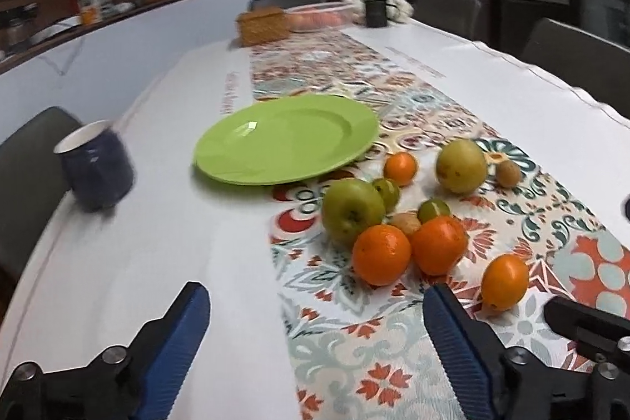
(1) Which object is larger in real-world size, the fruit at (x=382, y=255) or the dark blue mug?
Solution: dark blue mug
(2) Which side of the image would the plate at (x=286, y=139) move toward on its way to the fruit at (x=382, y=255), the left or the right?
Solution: right
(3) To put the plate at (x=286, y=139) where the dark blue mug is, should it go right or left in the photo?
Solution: left
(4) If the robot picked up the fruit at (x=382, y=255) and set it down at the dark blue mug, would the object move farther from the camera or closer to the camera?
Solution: farther
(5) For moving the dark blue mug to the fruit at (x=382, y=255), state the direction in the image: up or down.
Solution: down
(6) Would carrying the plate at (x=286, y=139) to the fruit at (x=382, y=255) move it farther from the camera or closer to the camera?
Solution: closer
